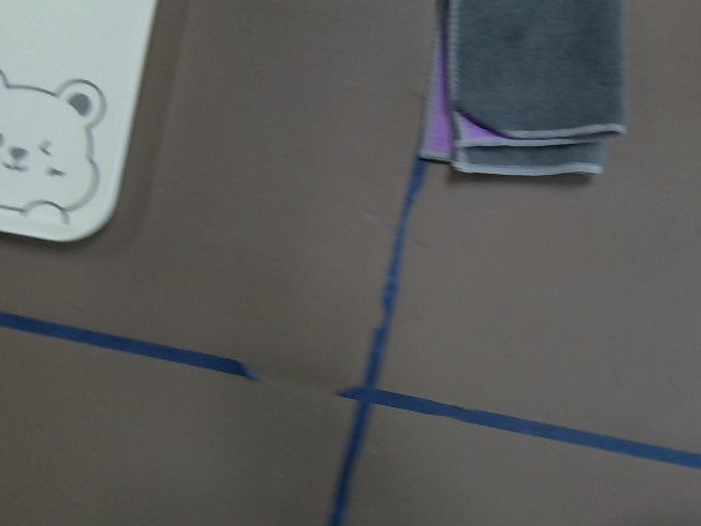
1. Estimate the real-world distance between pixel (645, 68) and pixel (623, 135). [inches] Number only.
1.9
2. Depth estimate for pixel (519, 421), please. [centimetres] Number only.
37.6
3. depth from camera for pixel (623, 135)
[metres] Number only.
0.377
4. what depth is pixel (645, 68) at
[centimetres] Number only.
37.8
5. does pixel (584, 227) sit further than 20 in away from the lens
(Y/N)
N.
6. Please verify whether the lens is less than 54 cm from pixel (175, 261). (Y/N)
Y.
